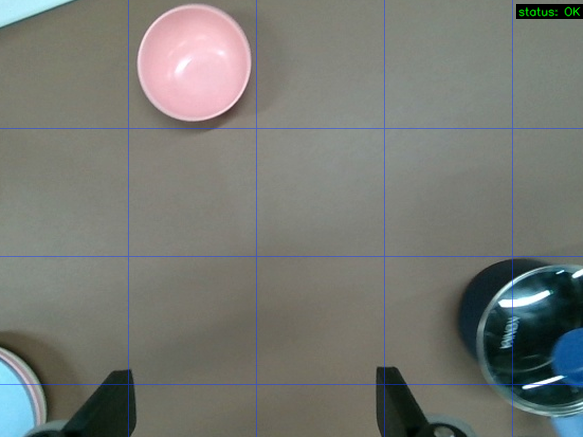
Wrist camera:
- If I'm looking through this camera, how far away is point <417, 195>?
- 53.7 cm
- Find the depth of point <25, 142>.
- 55.8 cm
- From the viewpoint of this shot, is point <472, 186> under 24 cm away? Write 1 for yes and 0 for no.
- 0
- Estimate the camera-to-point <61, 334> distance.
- 57.3 cm
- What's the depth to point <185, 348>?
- 56.5 cm
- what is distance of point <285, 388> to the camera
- 56.1 cm
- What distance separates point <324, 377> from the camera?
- 55.8 cm
